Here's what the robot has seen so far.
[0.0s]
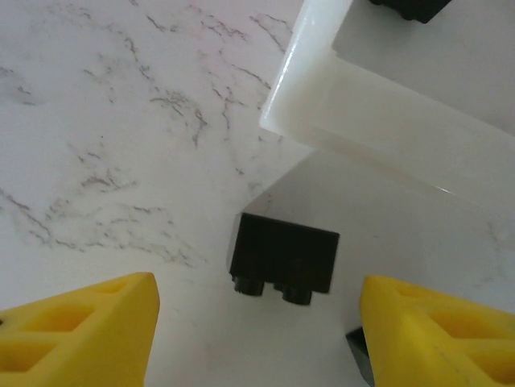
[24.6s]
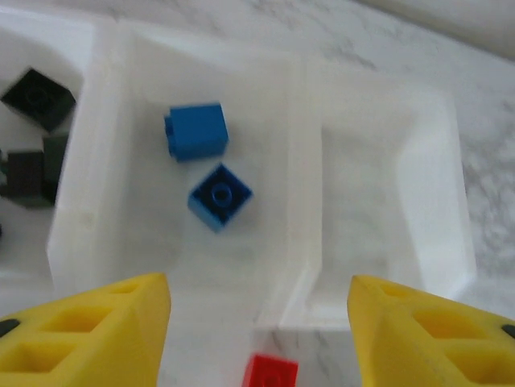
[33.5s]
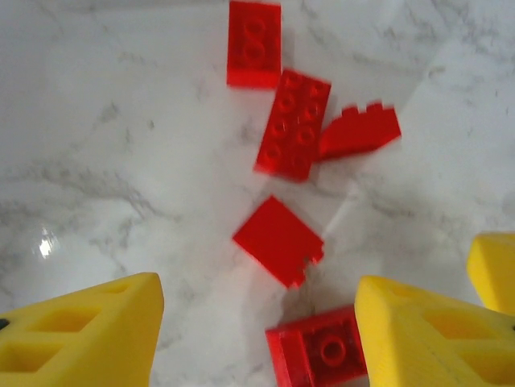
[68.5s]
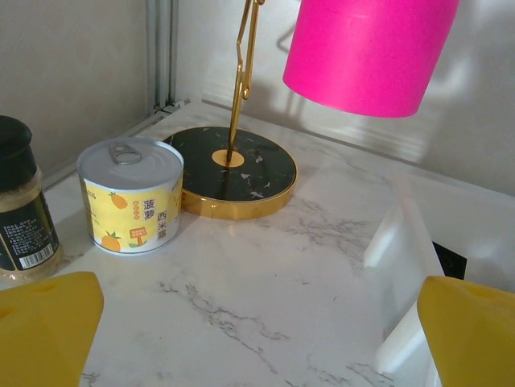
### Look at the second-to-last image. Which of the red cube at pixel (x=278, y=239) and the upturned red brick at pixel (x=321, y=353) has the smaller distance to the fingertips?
The red cube

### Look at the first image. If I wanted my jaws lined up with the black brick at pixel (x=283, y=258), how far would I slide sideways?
Right 8 millimeters

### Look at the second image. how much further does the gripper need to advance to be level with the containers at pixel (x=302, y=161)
About 108 millimeters

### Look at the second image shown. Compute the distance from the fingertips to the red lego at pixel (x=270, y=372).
About 149 millimeters

